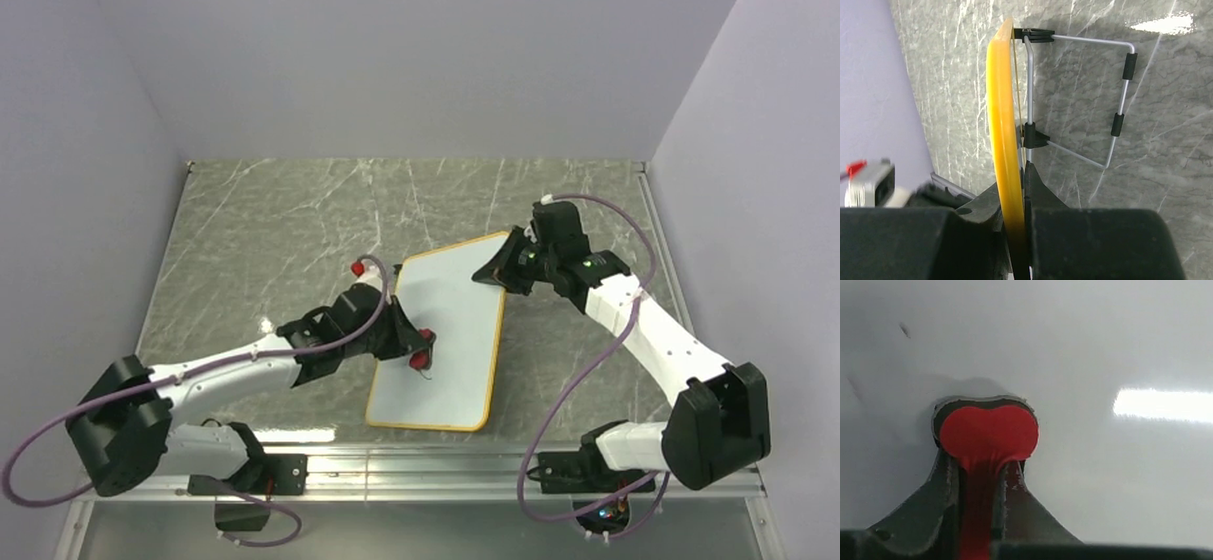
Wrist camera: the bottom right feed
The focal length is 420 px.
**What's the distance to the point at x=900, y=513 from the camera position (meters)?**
approx. 0.092 m

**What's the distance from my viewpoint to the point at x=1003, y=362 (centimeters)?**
approx. 15.2 cm

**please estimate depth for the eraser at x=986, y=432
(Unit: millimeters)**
approx. 130 mm

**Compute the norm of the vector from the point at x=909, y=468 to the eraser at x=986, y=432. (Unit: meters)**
approx. 0.049 m

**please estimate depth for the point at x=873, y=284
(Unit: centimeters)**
approx. 13.9 cm

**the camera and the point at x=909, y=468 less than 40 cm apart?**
yes

